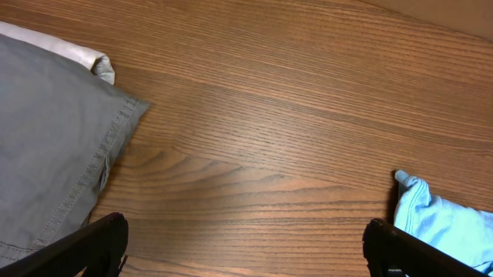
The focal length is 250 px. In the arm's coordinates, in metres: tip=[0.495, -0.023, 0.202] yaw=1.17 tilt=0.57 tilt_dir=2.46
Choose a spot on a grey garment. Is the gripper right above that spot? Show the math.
Grey garment: at (69, 116)
Where the gripper would land: (216, 183)
Offset right in the picture ~ -0.133 m
Offset up in the picture ~ 0.064 m
Picture right, in the arm's axes = (cos(yaw), sin(yaw)) = (cos(1.17), sin(1.17)) = (0.390, 0.921)
Picture up, in the arm's axes = (-sin(yaw), cos(yaw)) = (-0.921, 0.390)
Move = offset right * picture right + offset up * picture up = -0.133 * (0.390, 0.921) + 0.064 * (-0.921, 0.390) = (-0.111, -0.098) m
New position = tip + move = (0.495, -0.023) + (-0.111, -0.098) = (0.384, -0.121) m
Distance to move = sqrt((-0.111)**2 + (-0.098)**2) = 0.148 m
Lined up (within 0.02 m)? 0.148 >= 0.02, so no
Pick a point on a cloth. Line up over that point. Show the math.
Cloth: at (452, 226)
Where the gripper would land: (216, 183)
Offset right in the picture ~ 0.296 m
Offset up in the picture ~ -0.055 m
Picture right, in the arm's axes = (cos(yaw), sin(yaw)) = (cos(1.17), sin(1.17)) = (0.390, 0.921)
Picture up, in the arm's axes = (-sin(yaw), cos(yaw)) = (-0.921, 0.390)
Move = offset right * picture right + offset up * picture up = 0.296 * (0.390, 0.921) + (-0.055) * (-0.921, 0.390) = (0.166, 0.251) m
New position = tip + move = (0.495, -0.023) + (0.166, 0.251) = (0.661, 0.228) m
Distance to move = sqrt(0.166**2 + 0.251**2) = 0.301 m
Lined up already (within 0.02 m)? 0.301 >= 0.02, so no
